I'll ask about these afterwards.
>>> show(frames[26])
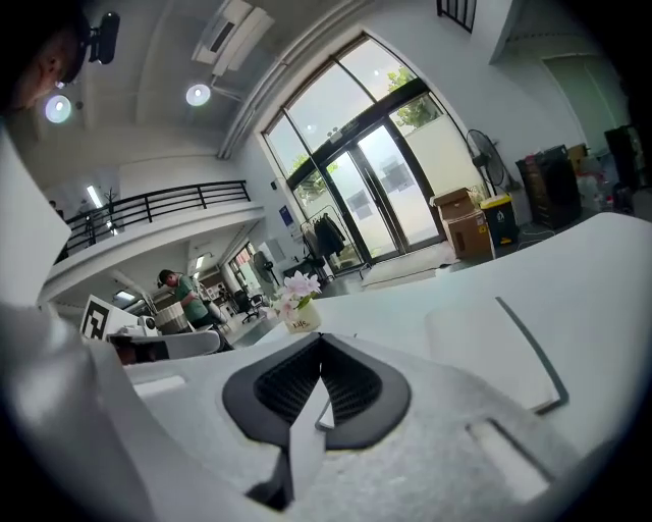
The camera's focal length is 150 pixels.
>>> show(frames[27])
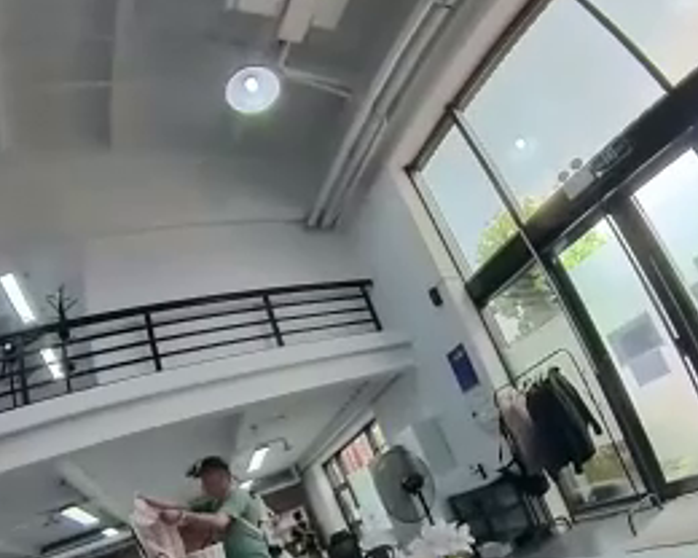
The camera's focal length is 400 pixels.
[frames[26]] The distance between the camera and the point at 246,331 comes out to 12 ft.
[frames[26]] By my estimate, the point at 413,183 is 7 ft from the camera.
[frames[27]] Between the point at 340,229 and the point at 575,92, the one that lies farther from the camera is the point at 340,229.
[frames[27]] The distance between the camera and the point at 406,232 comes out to 16 ft.
